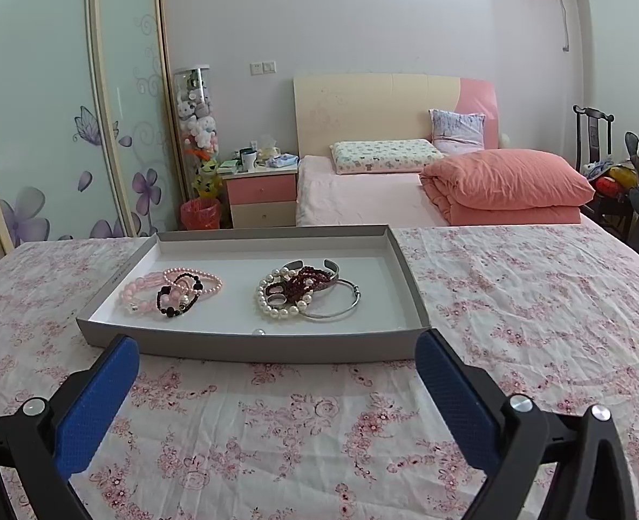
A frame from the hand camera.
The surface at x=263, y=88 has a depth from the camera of 2.039 metres.
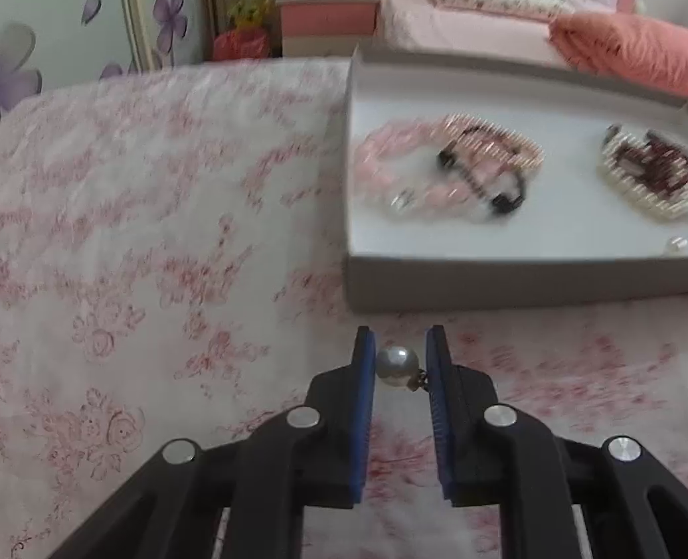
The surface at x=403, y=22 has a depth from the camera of 1.242 metres.
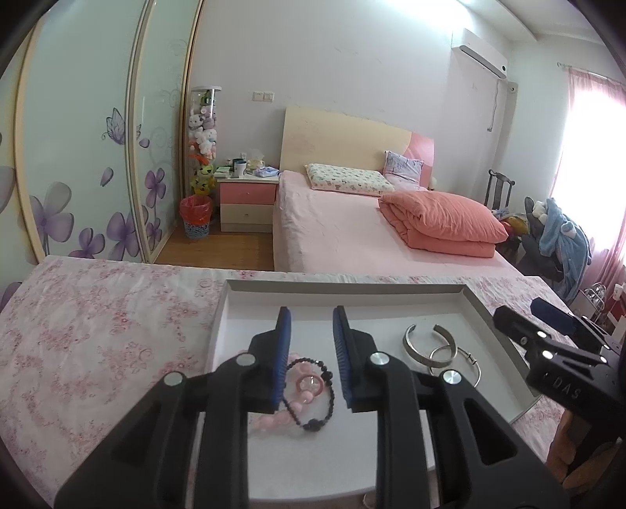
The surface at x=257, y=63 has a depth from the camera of 1.488 metres.
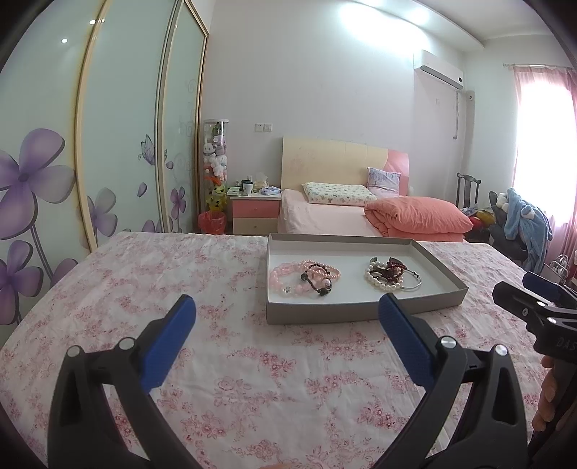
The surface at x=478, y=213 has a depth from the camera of 1.760 metres.
